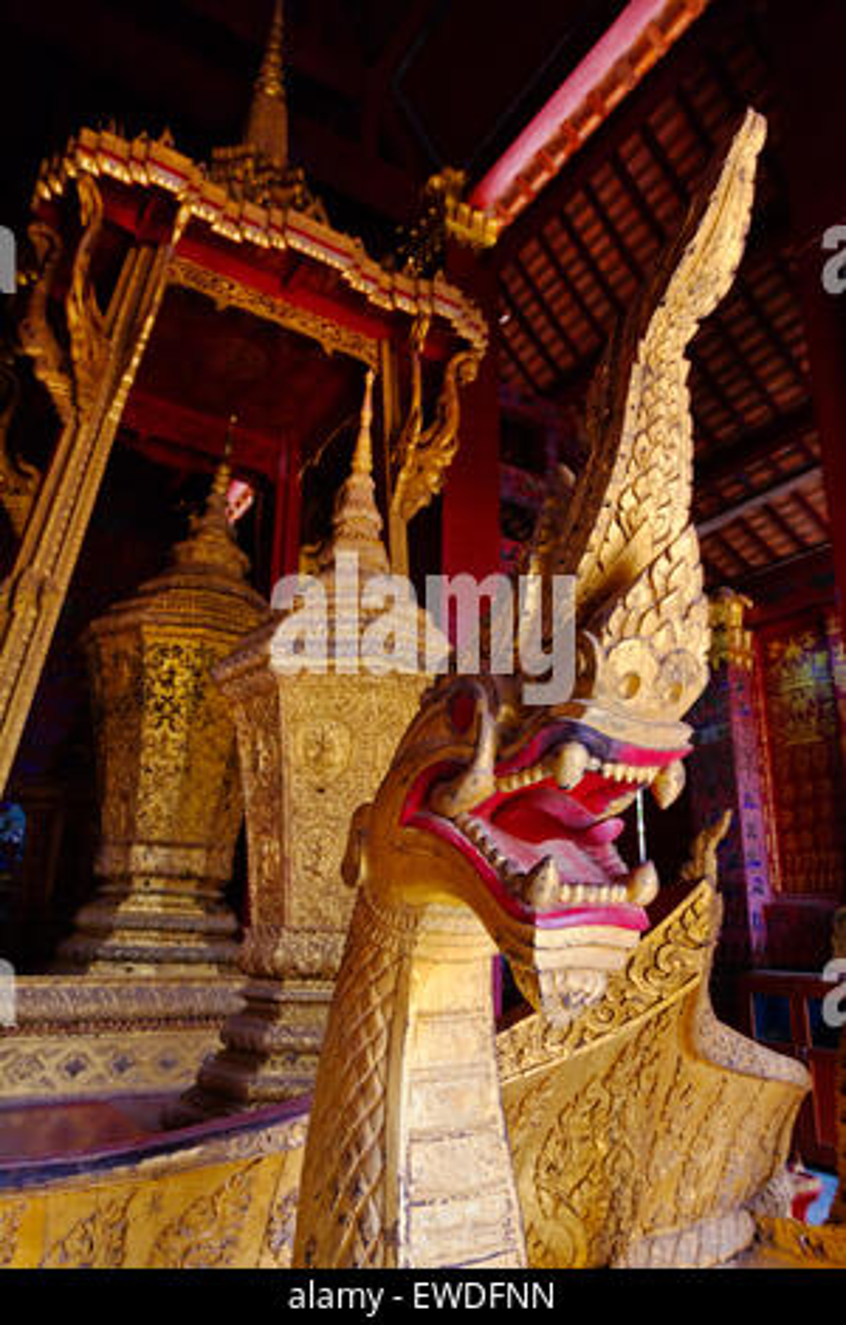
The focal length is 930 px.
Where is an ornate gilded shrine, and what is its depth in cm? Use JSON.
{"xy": [308, 796], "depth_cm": 266.7}
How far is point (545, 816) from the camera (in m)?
1.505
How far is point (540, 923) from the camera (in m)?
1.309
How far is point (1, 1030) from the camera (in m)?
3.072
